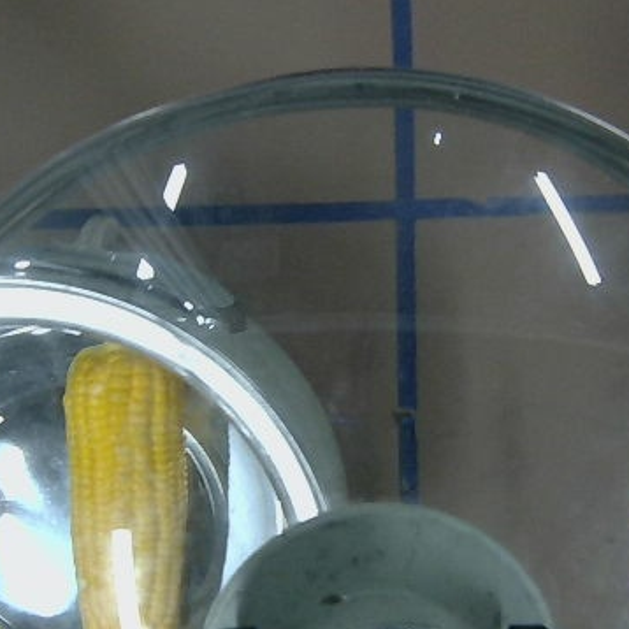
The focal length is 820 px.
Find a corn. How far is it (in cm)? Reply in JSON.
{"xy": [125, 404], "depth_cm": 30.3}
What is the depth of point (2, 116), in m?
0.398
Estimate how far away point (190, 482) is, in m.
0.315
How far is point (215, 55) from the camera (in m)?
0.395
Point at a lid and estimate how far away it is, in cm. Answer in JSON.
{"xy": [503, 317], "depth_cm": 41.6}
